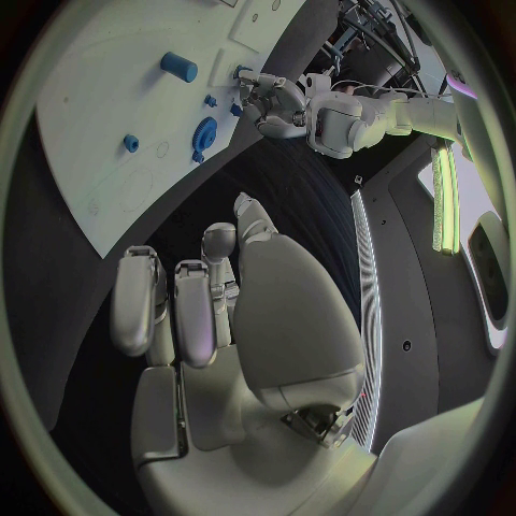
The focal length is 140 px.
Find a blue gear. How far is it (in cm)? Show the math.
Pixel: (204, 134)
Edges: (193, 158), (213, 118)
Size in the image = √((213 - 193)² + (158 - 118)²) = 45 px
Actual size ≈ 7.5 cm
Distance = focal length · actual size / size in the image = 140 · 7.5 / 45 = 23.3 cm
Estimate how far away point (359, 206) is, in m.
2.22
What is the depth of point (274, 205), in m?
0.97
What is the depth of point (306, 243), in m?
1.04
